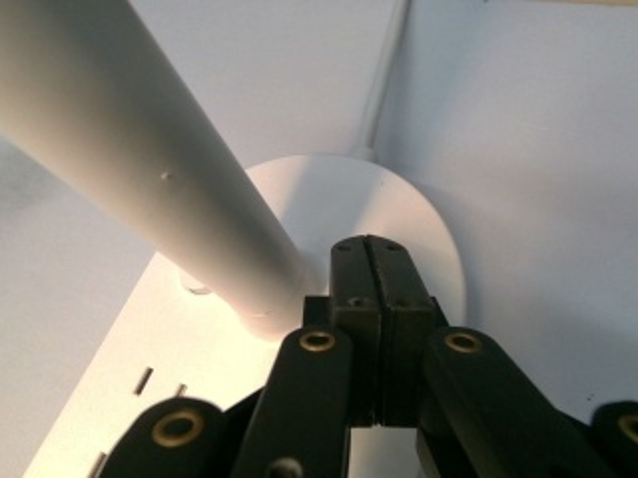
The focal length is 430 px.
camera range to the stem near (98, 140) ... 5.1 cm
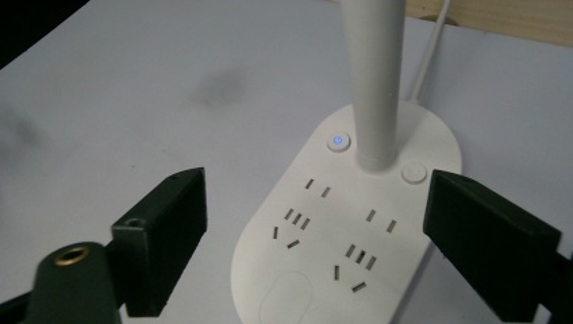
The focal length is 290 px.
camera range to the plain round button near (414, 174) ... 17.4 cm
